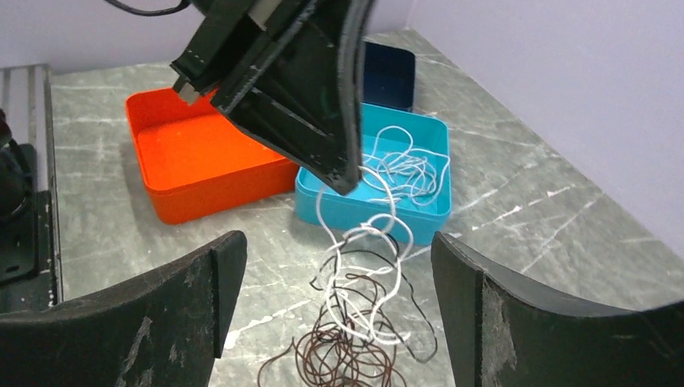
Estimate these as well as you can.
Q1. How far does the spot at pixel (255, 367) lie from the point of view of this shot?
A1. The spot at pixel (255, 367) has a depth from the camera of 33.9 centimeters.

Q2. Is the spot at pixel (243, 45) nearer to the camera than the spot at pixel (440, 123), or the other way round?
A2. Looking at the spot at pixel (440, 123) and the spot at pixel (243, 45), the camera sits closer to the spot at pixel (243, 45).

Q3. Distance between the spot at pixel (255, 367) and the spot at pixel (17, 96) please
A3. A straight line from the spot at pixel (255, 367) to the spot at pixel (17, 96) would be 52.7 centimeters long.

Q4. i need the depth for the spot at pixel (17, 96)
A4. The camera is separated from the spot at pixel (17, 96) by 53.4 centimeters.

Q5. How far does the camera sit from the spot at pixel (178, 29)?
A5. From where the picture was taken, the spot at pixel (178, 29) is about 63.0 centimeters away.

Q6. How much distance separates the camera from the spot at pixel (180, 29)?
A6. The image puts the spot at pixel (180, 29) at a depth of 63.1 centimeters.

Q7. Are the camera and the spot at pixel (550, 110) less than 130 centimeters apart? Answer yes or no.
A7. Yes.

